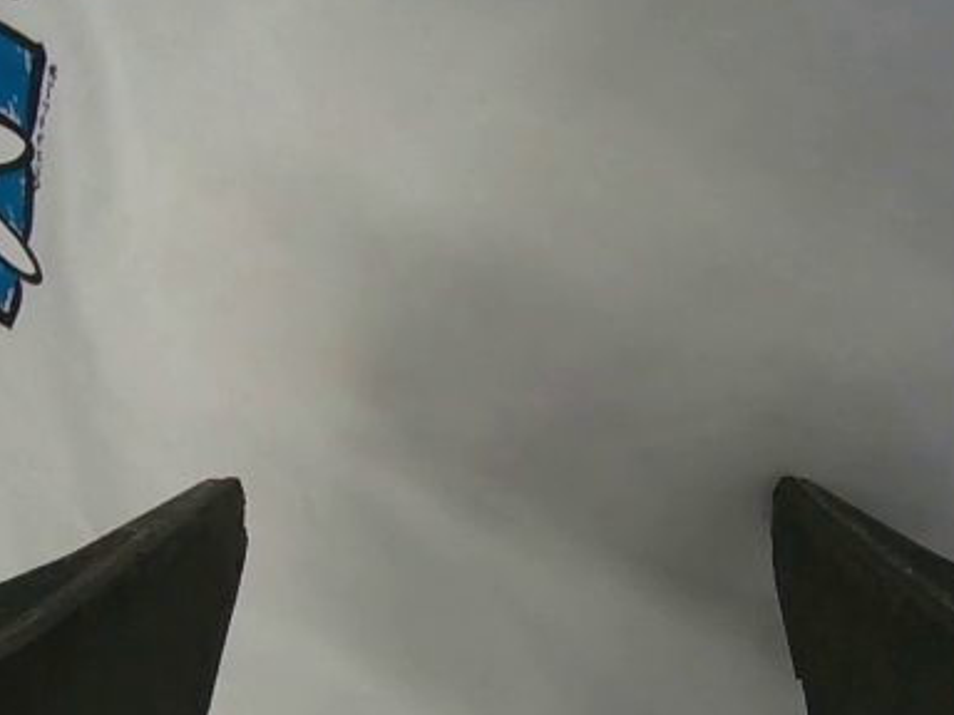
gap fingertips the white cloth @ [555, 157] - 54 mm
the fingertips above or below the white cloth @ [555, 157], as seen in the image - below
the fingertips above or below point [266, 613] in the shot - above
